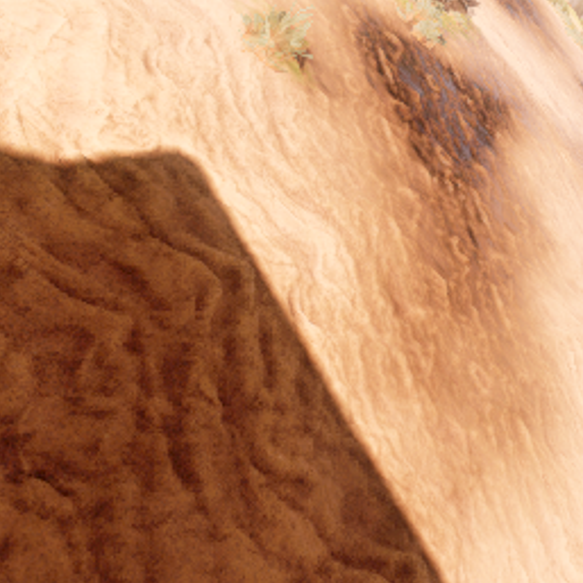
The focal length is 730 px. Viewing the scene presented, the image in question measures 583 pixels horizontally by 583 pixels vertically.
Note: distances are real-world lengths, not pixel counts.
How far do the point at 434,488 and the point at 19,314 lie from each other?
6.43 feet

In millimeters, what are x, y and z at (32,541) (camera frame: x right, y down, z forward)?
(-651, 624, 2310)

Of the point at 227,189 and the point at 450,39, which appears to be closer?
the point at 227,189

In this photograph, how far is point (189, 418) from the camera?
9.26 feet

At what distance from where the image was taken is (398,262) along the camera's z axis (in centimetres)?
426

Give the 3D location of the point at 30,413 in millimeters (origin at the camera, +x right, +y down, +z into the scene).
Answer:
(-734, 322, 2473)

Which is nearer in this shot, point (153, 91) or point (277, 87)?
point (153, 91)

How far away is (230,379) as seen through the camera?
305cm

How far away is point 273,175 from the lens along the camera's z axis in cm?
385

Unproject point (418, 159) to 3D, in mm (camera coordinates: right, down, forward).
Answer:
(924, -958, 5165)

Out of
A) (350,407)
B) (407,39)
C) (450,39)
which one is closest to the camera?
(350,407)

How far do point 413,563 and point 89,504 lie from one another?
4.56 ft

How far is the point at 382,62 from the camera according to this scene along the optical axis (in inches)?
220

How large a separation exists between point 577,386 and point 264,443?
293cm

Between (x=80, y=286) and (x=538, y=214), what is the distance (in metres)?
4.61

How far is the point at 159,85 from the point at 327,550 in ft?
7.14

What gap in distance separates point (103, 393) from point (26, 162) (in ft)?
2.98

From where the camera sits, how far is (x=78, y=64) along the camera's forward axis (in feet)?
10.7

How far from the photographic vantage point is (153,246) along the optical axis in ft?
10.0

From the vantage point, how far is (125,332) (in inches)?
111

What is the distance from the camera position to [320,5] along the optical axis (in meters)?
5.33

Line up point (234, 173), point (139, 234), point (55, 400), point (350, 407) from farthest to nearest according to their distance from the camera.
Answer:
point (234, 173)
point (350, 407)
point (139, 234)
point (55, 400)

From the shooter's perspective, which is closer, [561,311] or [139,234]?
[139,234]
